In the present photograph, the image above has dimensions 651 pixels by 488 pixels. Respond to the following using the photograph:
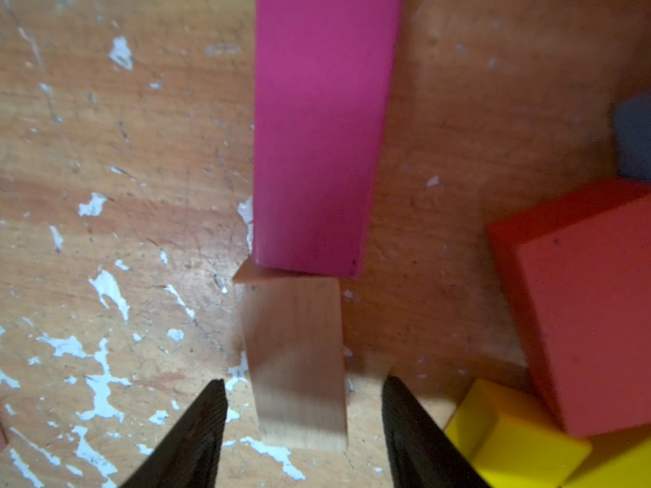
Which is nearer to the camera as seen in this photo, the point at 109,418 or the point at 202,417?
the point at 202,417

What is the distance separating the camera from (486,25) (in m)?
0.065

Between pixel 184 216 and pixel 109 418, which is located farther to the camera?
pixel 109 418

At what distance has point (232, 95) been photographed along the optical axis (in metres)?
0.071

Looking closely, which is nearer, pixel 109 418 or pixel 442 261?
pixel 442 261

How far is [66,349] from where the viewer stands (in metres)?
0.106

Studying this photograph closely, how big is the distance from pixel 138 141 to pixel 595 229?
11.8cm

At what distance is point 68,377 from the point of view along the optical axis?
0.364 ft

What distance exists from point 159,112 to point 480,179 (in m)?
0.091

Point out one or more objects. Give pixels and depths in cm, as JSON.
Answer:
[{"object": "magenta rectangular block", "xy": [320, 135], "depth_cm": 6.0}, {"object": "small plain wooden block", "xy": [294, 360], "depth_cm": 8.1}]

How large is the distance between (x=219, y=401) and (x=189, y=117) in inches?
3.23

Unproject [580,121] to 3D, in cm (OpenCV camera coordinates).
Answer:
(6.2, -2.8, 7.1)

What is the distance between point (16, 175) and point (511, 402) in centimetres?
17.3

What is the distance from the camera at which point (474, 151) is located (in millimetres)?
74

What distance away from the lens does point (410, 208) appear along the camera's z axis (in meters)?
0.080

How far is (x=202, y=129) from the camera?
7.5 cm

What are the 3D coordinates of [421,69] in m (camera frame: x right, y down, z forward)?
(0.023, -0.040, 0.068)

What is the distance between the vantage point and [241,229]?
8.4cm
